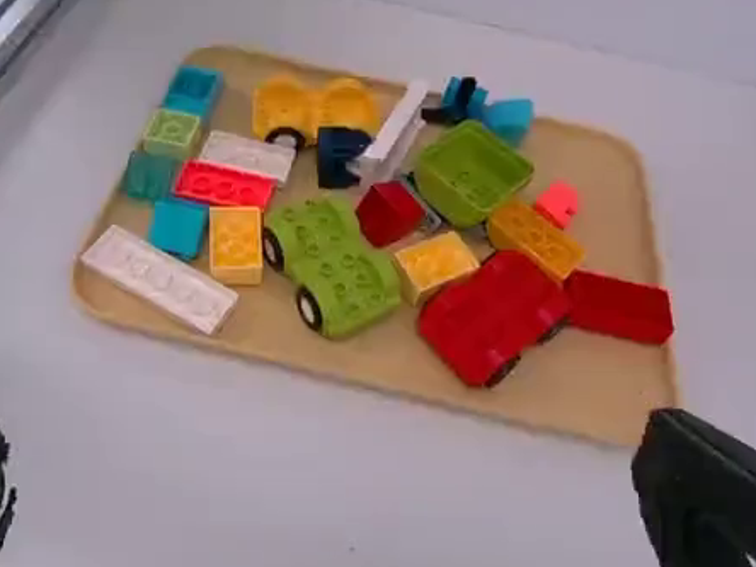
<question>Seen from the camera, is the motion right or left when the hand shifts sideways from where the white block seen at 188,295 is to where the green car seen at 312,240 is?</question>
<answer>right</answer>
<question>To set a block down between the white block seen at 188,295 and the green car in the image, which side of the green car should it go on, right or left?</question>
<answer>left</answer>
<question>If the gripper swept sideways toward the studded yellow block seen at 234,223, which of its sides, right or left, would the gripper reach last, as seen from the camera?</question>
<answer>left</answer>
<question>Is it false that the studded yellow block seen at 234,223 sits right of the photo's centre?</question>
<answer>yes</answer>
